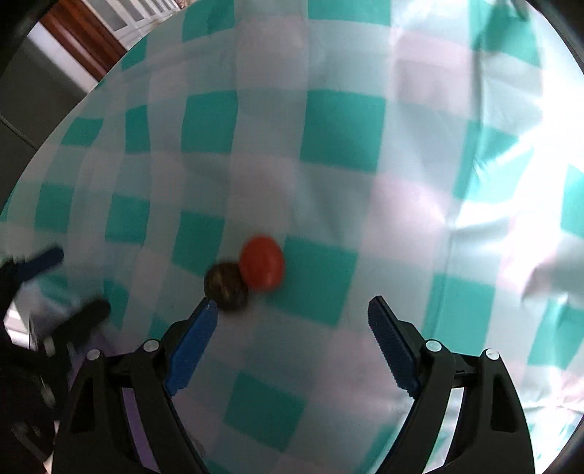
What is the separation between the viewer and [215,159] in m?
0.17

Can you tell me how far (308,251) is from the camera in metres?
0.16

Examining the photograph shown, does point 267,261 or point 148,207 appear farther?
point 148,207

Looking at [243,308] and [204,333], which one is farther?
[243,308]

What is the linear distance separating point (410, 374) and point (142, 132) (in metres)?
0.29

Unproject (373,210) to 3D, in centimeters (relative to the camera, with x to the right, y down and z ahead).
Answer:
(5.6, -2.3, 14.4)

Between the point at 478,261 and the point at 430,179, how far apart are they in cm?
6.7

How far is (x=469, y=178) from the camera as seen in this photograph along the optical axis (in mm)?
107

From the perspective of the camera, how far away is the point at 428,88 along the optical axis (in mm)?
94

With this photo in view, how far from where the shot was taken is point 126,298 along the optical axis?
0.21 m

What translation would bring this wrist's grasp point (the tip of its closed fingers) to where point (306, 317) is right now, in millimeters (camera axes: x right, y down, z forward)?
(9, 12, 18)

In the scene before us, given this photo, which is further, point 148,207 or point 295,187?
point 148,207

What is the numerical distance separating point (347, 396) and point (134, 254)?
10.16 inches

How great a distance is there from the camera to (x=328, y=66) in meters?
0.11

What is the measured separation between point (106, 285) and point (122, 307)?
4.9 centimetres

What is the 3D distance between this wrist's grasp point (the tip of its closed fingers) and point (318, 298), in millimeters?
26

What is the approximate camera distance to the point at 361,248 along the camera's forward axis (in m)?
0.15

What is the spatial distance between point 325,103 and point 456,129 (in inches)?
3.51

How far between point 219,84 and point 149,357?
186 mm

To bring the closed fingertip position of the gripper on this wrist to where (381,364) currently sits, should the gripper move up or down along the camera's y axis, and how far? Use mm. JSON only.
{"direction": "down", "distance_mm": 40}

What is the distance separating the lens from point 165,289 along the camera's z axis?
0.19m

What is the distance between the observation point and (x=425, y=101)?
10.0 centimetres

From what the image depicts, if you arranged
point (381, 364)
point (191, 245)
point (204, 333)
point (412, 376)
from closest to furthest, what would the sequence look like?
point (412, 376), point (204, 333), point (381, 364), point (191, 245)

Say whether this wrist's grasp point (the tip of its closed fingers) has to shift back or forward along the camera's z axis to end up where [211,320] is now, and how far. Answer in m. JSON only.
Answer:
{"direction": "back", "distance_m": 0.026}

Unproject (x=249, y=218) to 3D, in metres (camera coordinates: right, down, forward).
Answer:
(-0.032, -0.021, 0.176)

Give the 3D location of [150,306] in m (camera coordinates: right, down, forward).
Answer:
(-0.144, 0.063, 0.192)

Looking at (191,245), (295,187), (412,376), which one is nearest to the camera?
(412,376)
